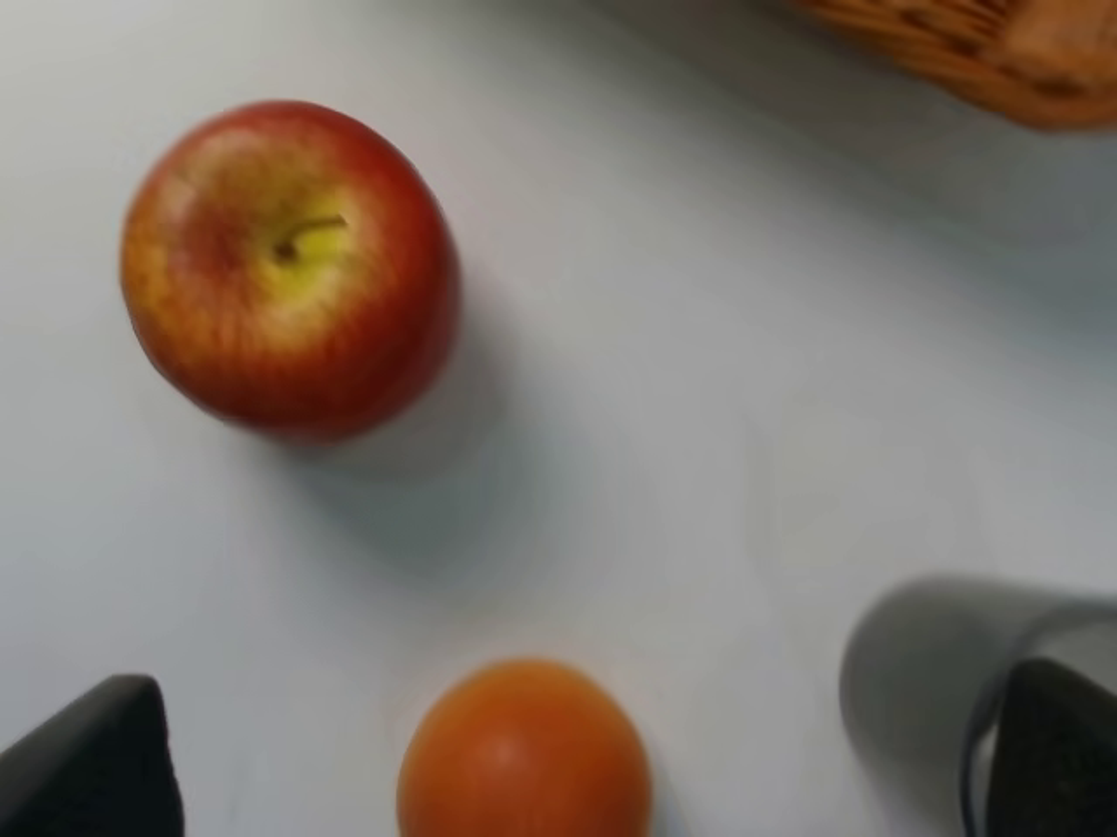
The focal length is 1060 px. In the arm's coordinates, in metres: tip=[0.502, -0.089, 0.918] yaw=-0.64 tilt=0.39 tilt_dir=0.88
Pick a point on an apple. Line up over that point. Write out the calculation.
Apple: pixel (288, 262)
Going straight down, the gripper lands at: (533, 513)
Error right in the picture ≈ -0.057 m
Error up in the picture ≈ 0.063 m
Picture right, in the arm's axes = (cos(yaw), sin(yaw)) = (cos(-0.64), sin(-0.64)) = (0.802, -0.597)
Picture up, in the arm's axes = (-sin(yaw), cos(yaw)) = (0.597, 0.802)
Move = error right * picture right + error up * picture up = -0.057 * (0.802, -0.597) + 0.063 * (0.597, 0.802) = (-0.008, 0.085) m
Goal = tip + move = (0.502, -0.089) + (-0.008, 0.085) = (0.494, -0.004) m
Distance to move = sqrt((-0.008)^2 + 0.085^2) = 0.085 m
Lined up before the move (within 0.02 m)? 0.085 >= 0.02, so no
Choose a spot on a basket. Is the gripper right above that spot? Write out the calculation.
Basket: pixel (978, 42)
Going straight down, the gripper lands at: (533, 513)
Error right in the picture ≈ 0.113 m
Error up in the picture ≈ 0.126 m
Picture right, in the arm's axes = (cos(yaw), sin(yaw)) = (cos(-0.64), sin(-0.64)) = (0.802, -0.597)
Picture up, in the arm's axes = (-sin(yaw), cos(yaw)) = (0.597, 0.802)
Move = error right * picture right + error up * picture up = 0.113 * (0.802, -0.597) + 0.126 * (0.597, 0.802) = (0.166, 0.034) m
Goal = tip + move = (0.502, -0.089) + (0.166, 0.034) = (0.668, -0.055) m
Distance to move = sqrt(0.166^2 + 0.034^2) = 0.169 m
Lined up (within 0.02 m)? 0.169 >= 0.02, so no
